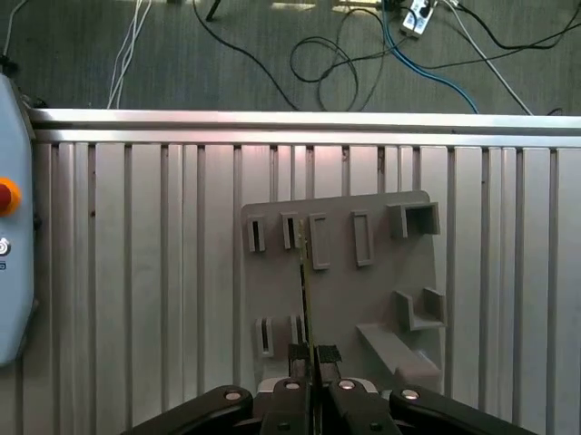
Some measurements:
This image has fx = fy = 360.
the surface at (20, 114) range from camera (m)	0.4
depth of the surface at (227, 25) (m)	1.2
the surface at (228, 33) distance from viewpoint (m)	1.2
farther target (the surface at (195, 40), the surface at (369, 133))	surface at (195, 40)
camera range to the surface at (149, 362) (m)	0.4
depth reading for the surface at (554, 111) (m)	1.3
